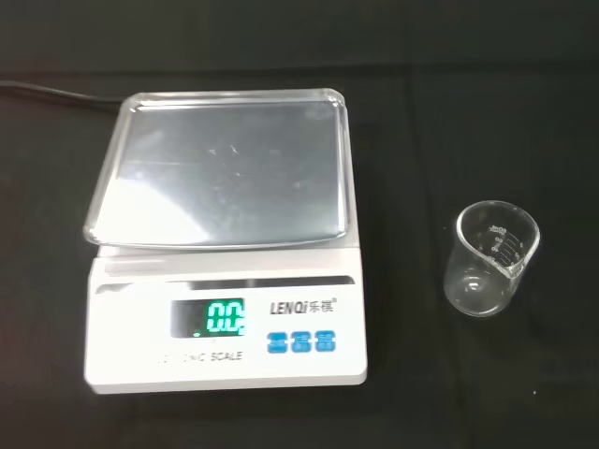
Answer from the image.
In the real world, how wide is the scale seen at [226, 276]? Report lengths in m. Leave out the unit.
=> 0.179
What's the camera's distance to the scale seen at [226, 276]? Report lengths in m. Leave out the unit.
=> 0.395
